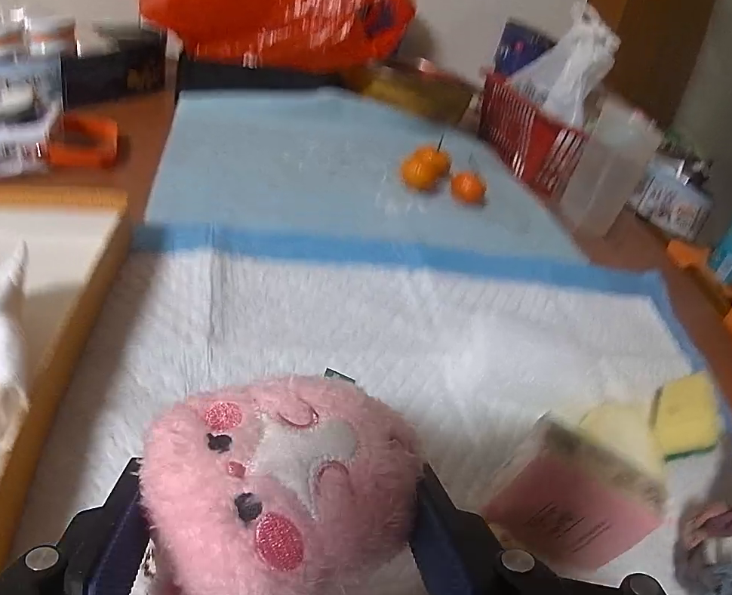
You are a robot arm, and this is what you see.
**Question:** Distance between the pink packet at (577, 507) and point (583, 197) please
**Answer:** 38.3 cm

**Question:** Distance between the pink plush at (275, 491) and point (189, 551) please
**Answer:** 2.1 cm

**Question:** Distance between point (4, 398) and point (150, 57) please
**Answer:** 46.2 cm

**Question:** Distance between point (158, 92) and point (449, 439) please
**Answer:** 49.1 cm

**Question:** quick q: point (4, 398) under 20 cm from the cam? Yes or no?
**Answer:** yes

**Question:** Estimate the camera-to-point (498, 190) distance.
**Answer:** 48.4 cm

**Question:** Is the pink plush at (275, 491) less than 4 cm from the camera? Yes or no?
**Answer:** no

